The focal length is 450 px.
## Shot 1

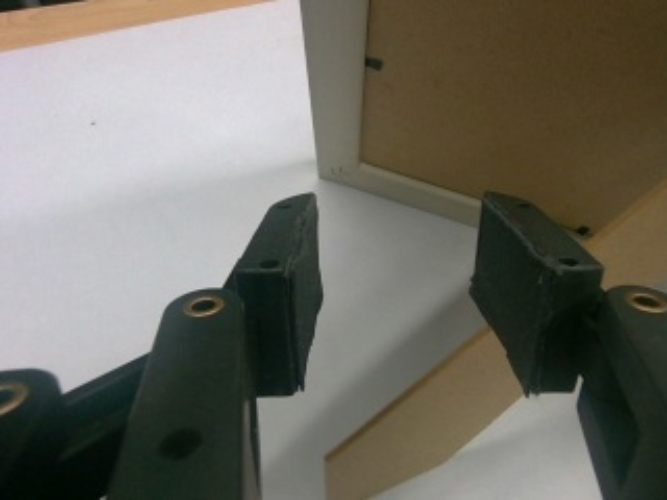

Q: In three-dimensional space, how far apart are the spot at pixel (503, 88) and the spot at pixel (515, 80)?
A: 6 millimetres
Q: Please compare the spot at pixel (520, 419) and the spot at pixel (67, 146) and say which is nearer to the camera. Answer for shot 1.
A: the spot at pixel (520, 419)
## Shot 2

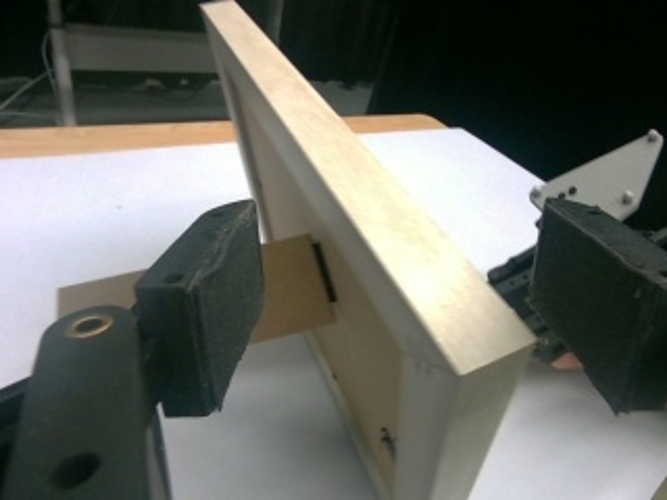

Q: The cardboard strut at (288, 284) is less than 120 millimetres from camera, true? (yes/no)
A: no
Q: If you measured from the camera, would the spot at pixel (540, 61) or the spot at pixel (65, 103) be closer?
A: the spot at pixel (540, 61)
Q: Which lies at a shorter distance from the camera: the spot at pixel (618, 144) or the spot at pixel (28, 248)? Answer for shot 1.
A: the spot at pixel (618, 144)
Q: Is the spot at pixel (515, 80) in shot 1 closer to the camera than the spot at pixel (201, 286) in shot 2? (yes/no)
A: no
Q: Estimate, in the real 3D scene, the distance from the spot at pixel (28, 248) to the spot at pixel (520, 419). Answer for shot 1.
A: 229 millimetres
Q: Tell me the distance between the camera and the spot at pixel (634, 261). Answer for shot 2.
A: 73 millimetres
